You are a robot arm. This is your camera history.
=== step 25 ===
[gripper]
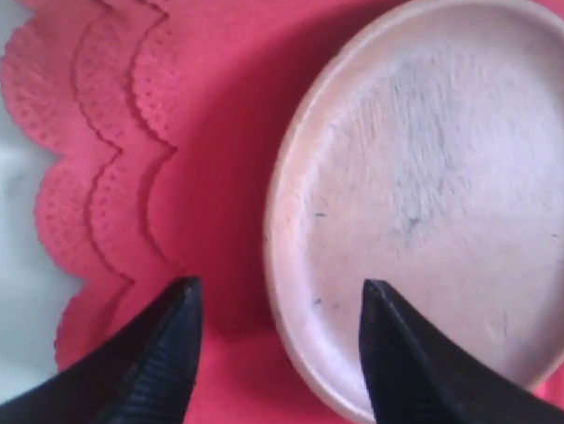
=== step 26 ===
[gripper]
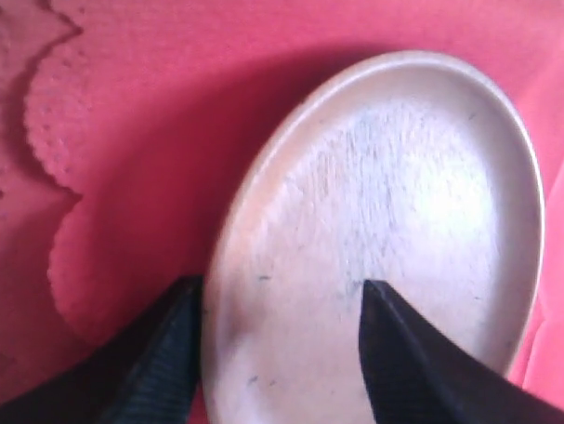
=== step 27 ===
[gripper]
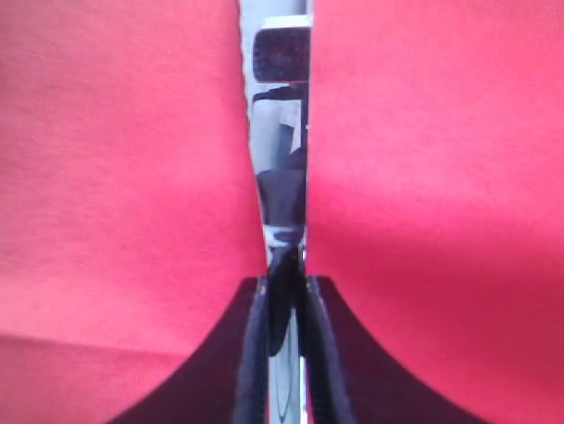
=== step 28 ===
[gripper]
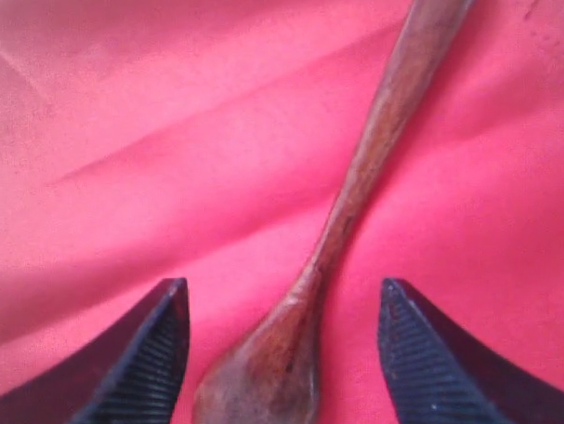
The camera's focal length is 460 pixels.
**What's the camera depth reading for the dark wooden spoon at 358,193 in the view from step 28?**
It's 143 mm away.

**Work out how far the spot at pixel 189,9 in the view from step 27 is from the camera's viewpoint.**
Close to 116 mm.

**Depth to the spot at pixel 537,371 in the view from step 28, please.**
The depth is 152 mm.

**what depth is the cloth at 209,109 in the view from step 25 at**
128 mm or so.

